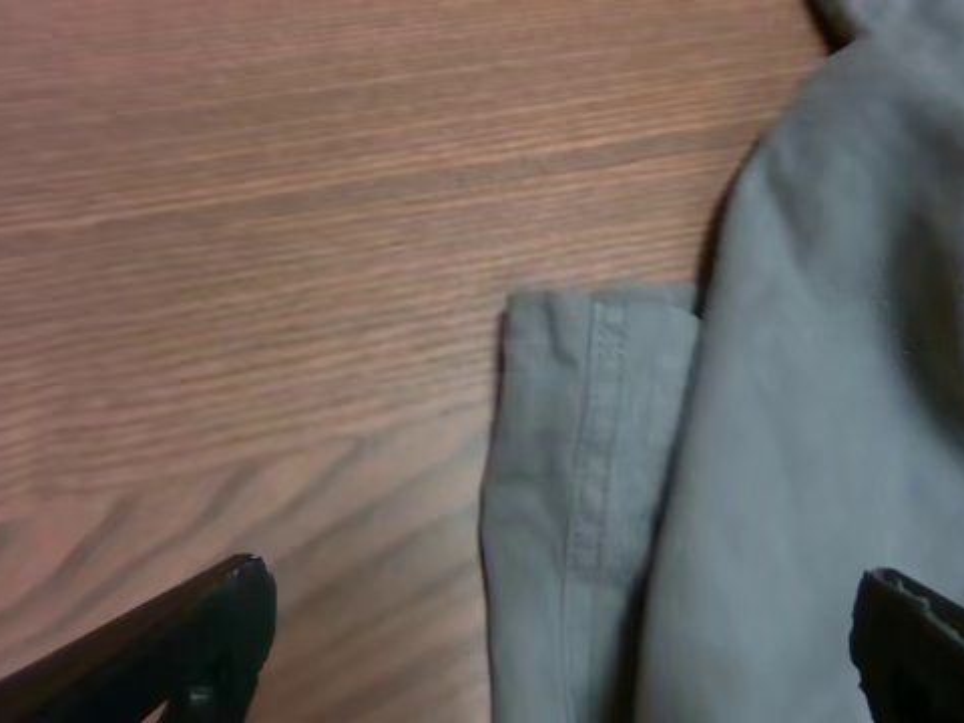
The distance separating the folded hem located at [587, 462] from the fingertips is 11 cm.
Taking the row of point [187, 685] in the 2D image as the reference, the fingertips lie above it.
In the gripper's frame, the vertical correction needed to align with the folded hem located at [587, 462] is 4 cm down.
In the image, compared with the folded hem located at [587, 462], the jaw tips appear lower.
